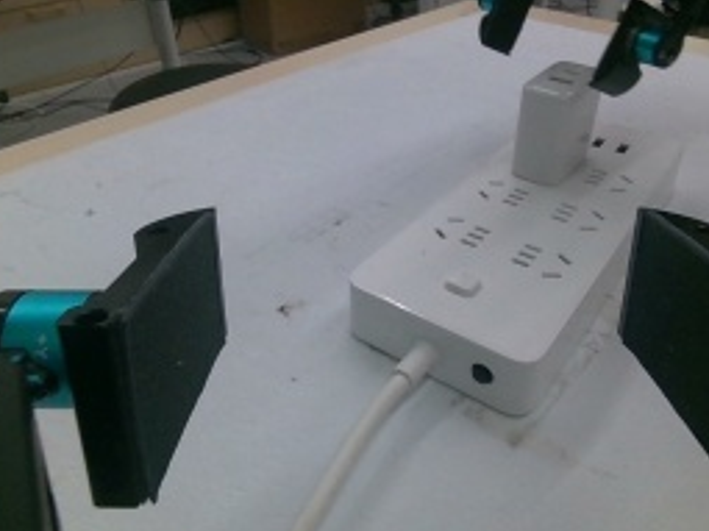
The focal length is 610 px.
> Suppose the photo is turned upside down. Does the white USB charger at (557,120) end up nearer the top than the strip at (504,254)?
No
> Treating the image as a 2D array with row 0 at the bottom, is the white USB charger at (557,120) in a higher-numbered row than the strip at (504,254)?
Yes
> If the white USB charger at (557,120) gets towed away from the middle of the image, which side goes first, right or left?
Right
